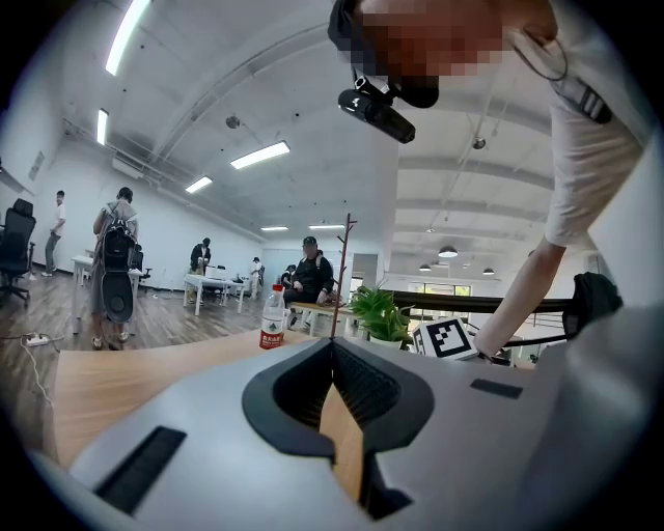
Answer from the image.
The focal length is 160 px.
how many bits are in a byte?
8 bits
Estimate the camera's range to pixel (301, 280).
2.07 m
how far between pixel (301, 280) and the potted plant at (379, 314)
1.69 m
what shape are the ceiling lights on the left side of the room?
They're long, thin rectangular strips.
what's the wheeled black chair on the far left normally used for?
It's for sitting on, usually at a desk.
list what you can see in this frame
A plastic bottle, a green potted plant, a black and white marker, a thin branched stand, tables, office chairs and several people.
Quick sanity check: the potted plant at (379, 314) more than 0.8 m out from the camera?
no
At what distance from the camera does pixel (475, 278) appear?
5.68 m
